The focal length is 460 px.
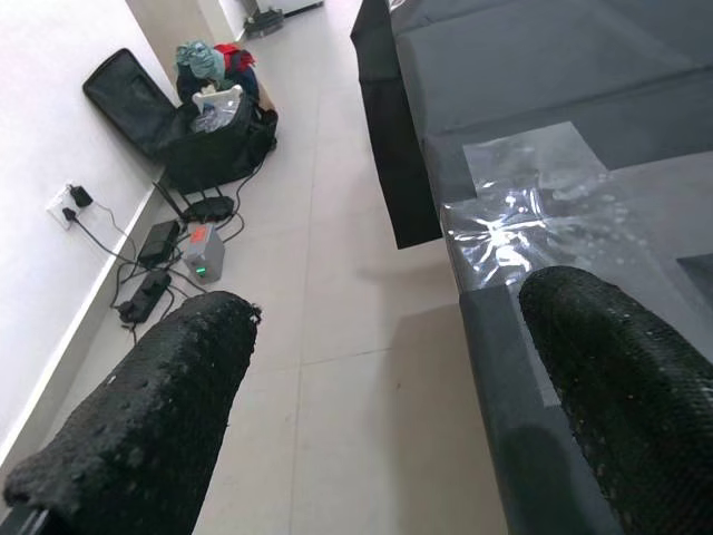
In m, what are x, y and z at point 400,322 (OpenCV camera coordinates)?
(0.120, 0.115, 1.119)

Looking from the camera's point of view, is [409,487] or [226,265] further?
[226,265]

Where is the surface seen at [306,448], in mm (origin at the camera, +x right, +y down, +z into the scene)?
(-92, 359, 956)

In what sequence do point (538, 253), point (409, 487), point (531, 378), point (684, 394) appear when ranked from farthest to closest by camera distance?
point (409, 487) > point (538, 253) > point (531, 378) > point (684, 394)

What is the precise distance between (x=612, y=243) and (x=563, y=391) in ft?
0.358

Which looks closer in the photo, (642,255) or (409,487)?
(642,255)

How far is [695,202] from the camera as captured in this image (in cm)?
17.4

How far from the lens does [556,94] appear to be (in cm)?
26.5

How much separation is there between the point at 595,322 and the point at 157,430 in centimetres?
6.9

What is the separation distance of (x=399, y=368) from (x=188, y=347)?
0.981 m

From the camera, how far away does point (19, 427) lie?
114.7 cm

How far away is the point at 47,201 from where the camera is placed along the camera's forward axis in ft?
4.396

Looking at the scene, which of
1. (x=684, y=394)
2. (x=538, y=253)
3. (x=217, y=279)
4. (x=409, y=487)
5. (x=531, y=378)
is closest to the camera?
(x=684, y=394)

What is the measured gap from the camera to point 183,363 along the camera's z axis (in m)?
0.070

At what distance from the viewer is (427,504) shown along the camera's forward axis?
0.817m

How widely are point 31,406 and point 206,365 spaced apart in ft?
4.602

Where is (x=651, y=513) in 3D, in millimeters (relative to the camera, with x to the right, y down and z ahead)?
(42, 33, 63)

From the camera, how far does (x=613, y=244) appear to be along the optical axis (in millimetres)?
171

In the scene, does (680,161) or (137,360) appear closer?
(137,360)

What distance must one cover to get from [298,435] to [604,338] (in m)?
0.982

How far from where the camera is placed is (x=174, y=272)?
153.5 centimetres

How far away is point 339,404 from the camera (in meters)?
1.004

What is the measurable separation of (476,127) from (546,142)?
46 mm
